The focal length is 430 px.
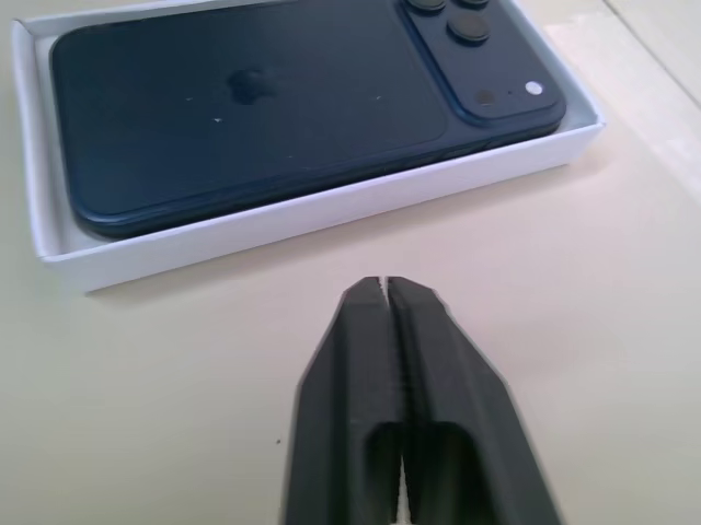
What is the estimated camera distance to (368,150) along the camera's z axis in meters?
0.14

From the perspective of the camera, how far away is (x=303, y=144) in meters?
0.14

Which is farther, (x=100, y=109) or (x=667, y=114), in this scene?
(x=667, y=114)

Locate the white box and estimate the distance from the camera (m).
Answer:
(330, 213), 0.142 m

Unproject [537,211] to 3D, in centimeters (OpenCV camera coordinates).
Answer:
(7.2, -1.9, 16.2)

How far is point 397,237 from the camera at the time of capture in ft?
0.49

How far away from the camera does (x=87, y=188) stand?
0.12 m

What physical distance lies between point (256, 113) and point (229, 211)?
0.117 feet

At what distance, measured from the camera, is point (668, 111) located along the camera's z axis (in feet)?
0.64

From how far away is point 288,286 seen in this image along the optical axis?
0.14 m

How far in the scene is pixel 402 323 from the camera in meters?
0.08

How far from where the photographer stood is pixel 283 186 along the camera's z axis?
0.13 meters

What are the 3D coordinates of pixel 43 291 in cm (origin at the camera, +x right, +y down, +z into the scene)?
(-9.1, 0.9, 12.9)

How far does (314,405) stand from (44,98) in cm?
14.4

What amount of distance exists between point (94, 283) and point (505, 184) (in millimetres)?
145

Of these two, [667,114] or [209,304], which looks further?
[667,114]

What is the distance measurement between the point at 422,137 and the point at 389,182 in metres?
0.02
